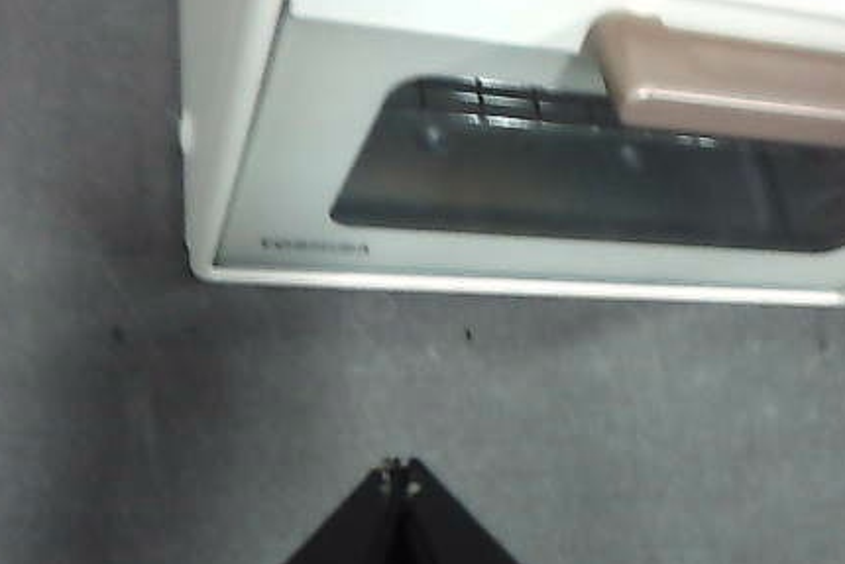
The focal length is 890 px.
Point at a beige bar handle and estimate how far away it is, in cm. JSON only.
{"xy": [680, 81], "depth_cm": 21.2}
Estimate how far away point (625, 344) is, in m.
0.418
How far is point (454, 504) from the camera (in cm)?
11.4
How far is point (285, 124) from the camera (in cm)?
25.0
